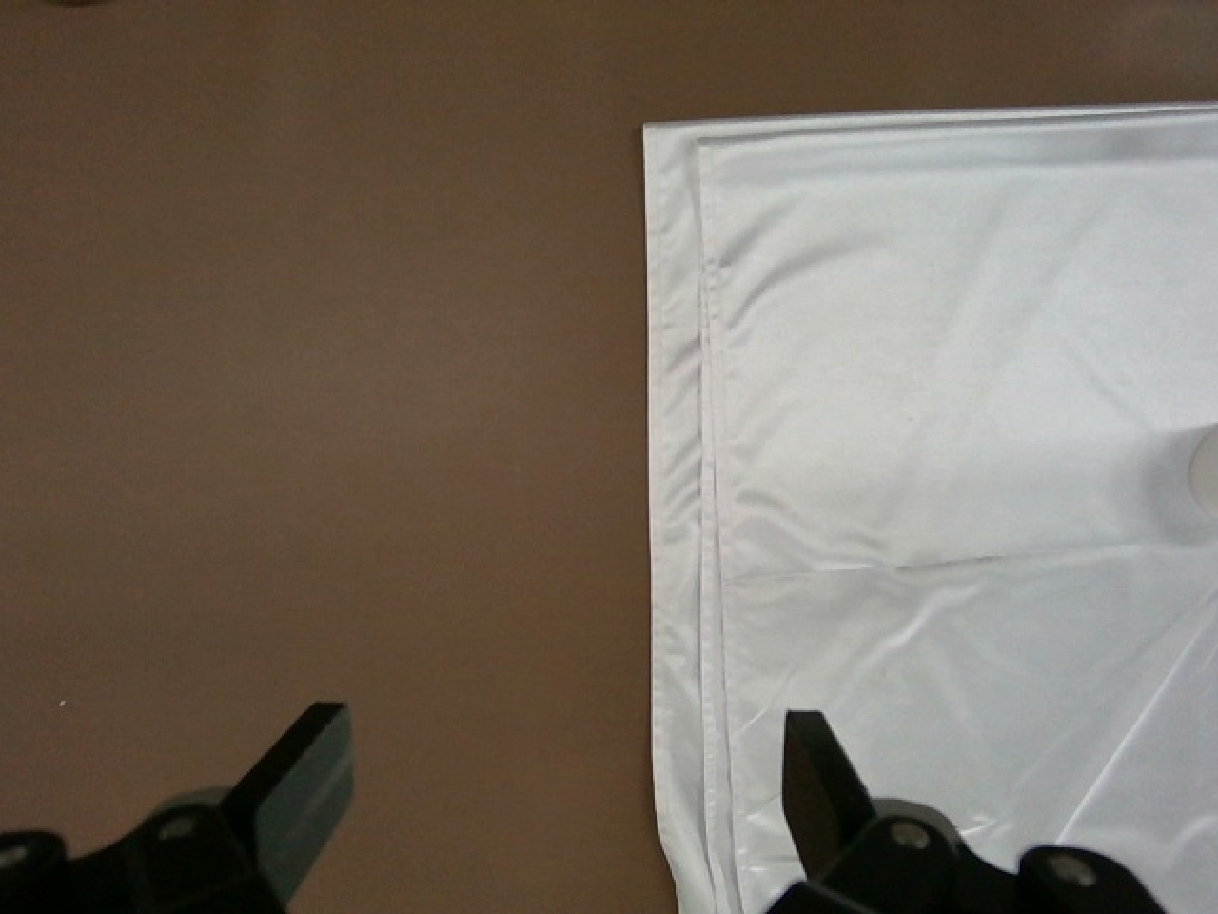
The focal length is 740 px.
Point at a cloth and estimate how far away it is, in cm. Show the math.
Location: (933, 366)
Edge pixels: (931, 114), (934, 805)
Span in the image = √((934 − 931)² + (805 − 114)²) = 691 px
True span ≈ 57.2 cm
Depth = focal length × true span / span in the image = 740 × 57.2 / 691 = 61.3 cm
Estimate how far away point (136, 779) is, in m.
0.640
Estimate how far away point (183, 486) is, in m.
0.621
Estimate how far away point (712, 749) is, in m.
0.623
